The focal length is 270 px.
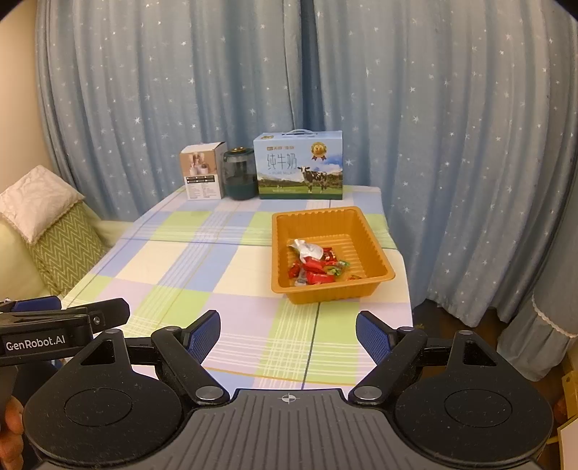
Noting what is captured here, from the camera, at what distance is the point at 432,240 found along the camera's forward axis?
1.14 meters

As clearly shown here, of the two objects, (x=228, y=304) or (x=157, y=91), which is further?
(x=157, y=91)

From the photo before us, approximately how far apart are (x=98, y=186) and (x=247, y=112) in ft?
3.33

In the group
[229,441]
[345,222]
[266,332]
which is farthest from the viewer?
[345,222]

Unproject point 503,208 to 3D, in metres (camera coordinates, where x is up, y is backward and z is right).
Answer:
(0.183, -0.886, 0.925)

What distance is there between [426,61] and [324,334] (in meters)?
0.94

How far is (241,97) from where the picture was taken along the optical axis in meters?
0.97

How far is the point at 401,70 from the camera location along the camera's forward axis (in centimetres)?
74.1

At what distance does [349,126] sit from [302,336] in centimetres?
78.9

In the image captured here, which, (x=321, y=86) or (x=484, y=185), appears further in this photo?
(x=484, y=185)

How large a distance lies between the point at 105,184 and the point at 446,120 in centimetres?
171.6

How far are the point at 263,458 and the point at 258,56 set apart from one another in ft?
3.38

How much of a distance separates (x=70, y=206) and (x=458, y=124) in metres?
1.83

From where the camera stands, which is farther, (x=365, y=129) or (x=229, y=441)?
(x=365, y=129)

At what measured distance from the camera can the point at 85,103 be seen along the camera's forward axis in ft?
3.19

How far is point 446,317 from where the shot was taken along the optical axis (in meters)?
1.31

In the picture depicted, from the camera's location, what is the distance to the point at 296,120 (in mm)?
887

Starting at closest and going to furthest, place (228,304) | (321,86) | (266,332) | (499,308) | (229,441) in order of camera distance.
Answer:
1. (229,441)
2. (266,332)
3. (228,304)
4. (321,86)
5. (499,308)

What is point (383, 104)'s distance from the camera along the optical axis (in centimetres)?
82.1

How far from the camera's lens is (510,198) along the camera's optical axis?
84.2 cm

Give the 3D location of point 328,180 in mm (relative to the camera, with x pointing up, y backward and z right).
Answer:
(221, -831, 129)

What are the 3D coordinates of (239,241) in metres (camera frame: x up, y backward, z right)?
(0.024, -0.703, -0.126)

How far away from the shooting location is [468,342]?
0.241ft
